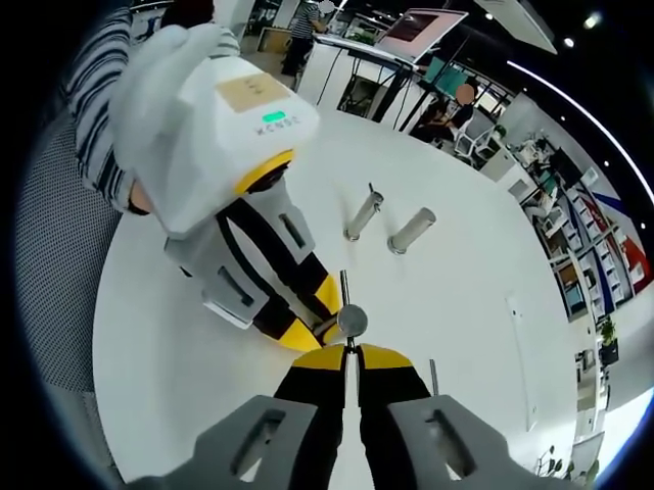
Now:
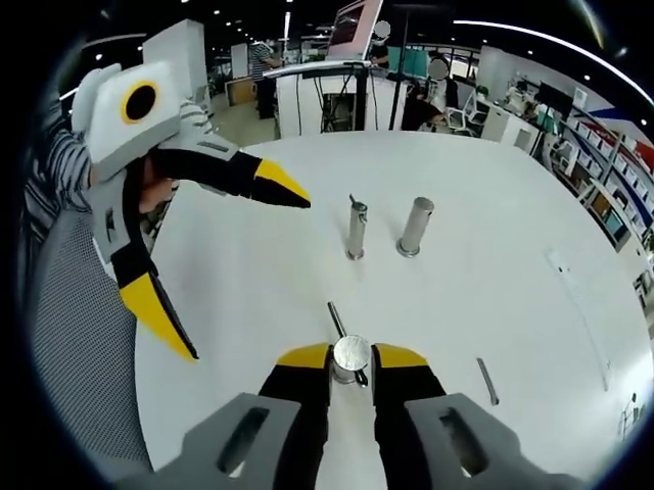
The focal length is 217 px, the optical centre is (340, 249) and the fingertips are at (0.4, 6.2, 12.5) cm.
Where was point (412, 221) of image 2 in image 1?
[411, 224]
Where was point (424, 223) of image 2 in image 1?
[421, 230]
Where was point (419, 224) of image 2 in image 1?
[416, 229]
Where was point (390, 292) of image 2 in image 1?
[374, 279]
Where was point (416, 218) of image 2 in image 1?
[416, 224]
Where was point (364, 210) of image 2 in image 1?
[379, 201]
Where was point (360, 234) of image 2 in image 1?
[365, 219]
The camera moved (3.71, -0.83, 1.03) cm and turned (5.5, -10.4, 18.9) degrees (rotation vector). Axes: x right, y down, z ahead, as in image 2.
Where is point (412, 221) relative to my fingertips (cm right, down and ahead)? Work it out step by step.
In image 1: (411, 224)
Lens distortion: small
Without the rotation = (411, 224) rotated by (-5.5, 10.4, -18.9) degrees = (446, 214)
Parallax in x = 446 - 412 = 34 px
Pixels from centre = 446 - 340 = 106 px
Depth = (focal length * move right - pixels from centre * move ahead) / parallax = (217 * 3.71 - 106 * 1.03) / 34 = (805.07 - 109.18) / 34 = 695.89 / 34 = 20.5 cm
Right of the camera ≈ 7.1 cm
Down from the camera ≈ -2.9 cm
Offset = (right, down, depth) - fingertips = (7.1, -2.9, 20.5) - (0.4, 6.2, 12.5) = (6.7, -9.1, 8.0) cm
Between the fingers? no
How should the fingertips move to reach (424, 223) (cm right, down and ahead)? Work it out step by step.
In image 1: (421, 230)
Lens distortion: small
Without the rotation = (421, 230) rotated by (-5.5, 10.4, -18.9) degrees = (460, 216)
Parallax in x = 460 - 424 = 36 px
Pixels from centre = 460 - 340 = 120 px
Depth = (focal length * move right - pixels from centre * move ahead) / parallax = (217 * 3.71 - 120 * 1.03) / 36 = (805.07 - 123.6) / 36 = 681.47 / 36 = 18.9 cm
Right of the camera ≈ 7.8 cm
Down from the camera ≈ -2.5 cm
Offset = (right, down, depth) - fingertips = (7.8, -2.5, 18.9) - (0.4, 6.2, 12.5) = (7.4, -8.7, 6.4) cm
Between the fingers? no
